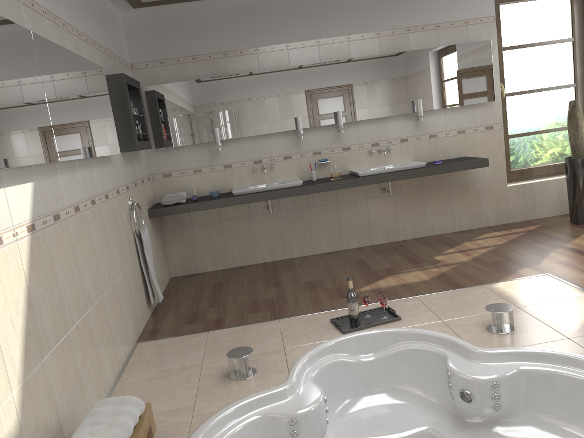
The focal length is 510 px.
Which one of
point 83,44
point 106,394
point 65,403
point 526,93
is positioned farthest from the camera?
point 526,93

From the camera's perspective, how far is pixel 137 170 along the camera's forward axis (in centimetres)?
440

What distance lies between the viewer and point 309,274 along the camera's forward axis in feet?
15.1

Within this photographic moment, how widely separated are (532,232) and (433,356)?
8.57 feet

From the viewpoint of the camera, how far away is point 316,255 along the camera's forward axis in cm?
525

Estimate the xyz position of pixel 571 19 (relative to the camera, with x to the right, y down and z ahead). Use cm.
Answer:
(295, -210, 534)

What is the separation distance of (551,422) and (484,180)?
126 inches

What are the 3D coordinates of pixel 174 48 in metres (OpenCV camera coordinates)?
(-1.13, -1.64, 4.84)

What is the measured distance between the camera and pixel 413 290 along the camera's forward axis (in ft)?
12.4

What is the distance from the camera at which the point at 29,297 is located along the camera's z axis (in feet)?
6.78

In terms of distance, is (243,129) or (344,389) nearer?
(344,389)

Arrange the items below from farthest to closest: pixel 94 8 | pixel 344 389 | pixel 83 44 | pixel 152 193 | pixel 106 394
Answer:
1. pixel 152 193
2. pixel 94 8
3. pixel 83 44
4. pixel 344 389
5. pixel 106 394

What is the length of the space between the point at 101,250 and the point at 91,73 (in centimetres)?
111

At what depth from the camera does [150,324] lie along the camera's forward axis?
3854 millimetres

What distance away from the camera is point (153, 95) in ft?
15.8

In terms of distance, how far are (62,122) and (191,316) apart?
6.22 feet

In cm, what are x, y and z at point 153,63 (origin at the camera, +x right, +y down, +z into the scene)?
(-133, -149, 484)

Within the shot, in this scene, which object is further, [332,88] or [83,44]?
[332,88]

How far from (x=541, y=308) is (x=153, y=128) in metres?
3.64

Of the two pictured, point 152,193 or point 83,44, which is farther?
point 152,193

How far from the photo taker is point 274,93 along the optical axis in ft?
16.1

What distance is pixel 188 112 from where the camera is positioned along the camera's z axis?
16.0ft

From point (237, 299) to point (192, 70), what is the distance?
7.48 feet
